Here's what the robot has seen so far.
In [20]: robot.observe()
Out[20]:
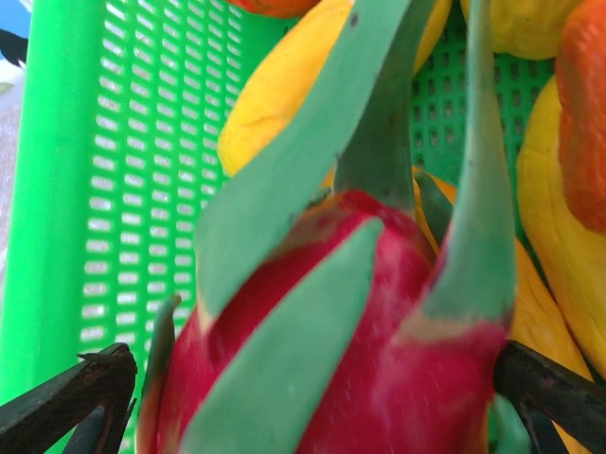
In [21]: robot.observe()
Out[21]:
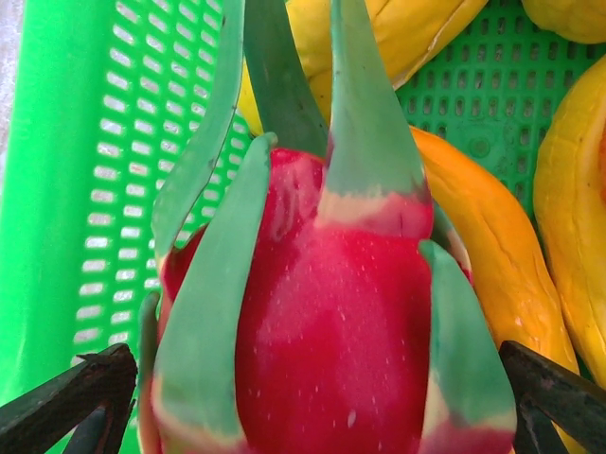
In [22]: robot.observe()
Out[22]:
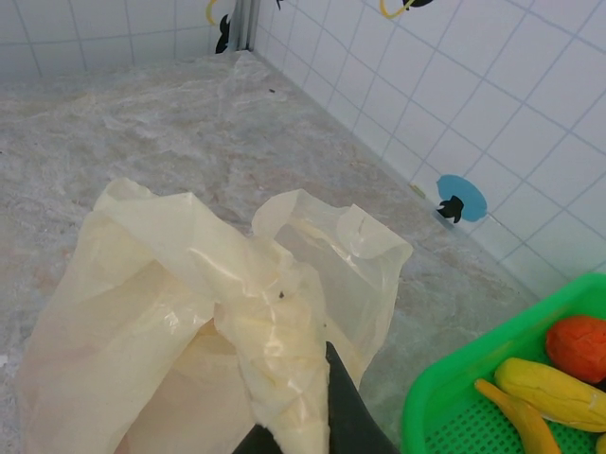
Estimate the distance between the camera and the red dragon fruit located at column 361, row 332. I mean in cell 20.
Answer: In camera coordinates, the red dragon fruit located at column 361, row 332 has a depth of 0.068 metres.
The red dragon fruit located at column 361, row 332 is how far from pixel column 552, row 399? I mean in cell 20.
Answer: distance from pixel column 552, row 399 to the red dragon fruit located at column 361, row 332 is roughly 0.041 metres
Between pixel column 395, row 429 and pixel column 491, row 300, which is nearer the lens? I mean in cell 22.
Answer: Comparing pixel column 491, row 300 with pixel column 395, row 429, the nearer to the camera is pixel column 395, row 429.
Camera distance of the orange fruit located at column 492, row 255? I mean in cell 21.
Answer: Relative to the camera, the orange fruit located at column 492, row 255 sits at a depth of 0.122 metres.
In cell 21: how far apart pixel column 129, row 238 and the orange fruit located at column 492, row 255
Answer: The orange fruit located at column 492, row 255 lies at a distance from pixel column 129, row 238 of about 0.120 metres.
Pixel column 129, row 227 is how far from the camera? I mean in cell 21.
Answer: The camera depth at pixel column 129, row 227 is 0.120 metres.
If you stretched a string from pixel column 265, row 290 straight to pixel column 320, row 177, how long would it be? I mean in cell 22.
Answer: The distance from pixel column 265, row 290 to pixel column 320, row 177 is 0.502 metres.
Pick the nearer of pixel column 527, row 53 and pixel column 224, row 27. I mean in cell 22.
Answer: Of pixel column 224, row 27 and pixel column 527, row 53, the one nearer the lens is pixel column 527, row 53.
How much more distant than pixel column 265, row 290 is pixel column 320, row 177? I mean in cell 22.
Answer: The depth gap between pixel column 265, row 290 and the farther pixel column 320, row 177 is 0.493 metres.
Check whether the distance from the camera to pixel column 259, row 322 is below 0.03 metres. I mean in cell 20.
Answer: no
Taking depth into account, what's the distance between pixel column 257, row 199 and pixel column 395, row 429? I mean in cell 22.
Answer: The actual distance between pixel column 257, row 199 and pixel column 395, row 429 is close to 0.323 metres.
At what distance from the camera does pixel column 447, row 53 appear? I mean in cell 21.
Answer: The camera is separated from pixel column 447, row 53 by 0.159 metres.
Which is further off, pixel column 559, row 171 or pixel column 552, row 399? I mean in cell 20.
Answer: When pixel column 559, row 171 and pixel column 552, row 399 are compared by camera distance, the farther is pixel column 559, row 171.
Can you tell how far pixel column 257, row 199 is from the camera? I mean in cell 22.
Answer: The distance between the camera and pixel column 257, row 199 comes out to 0.513 metres.
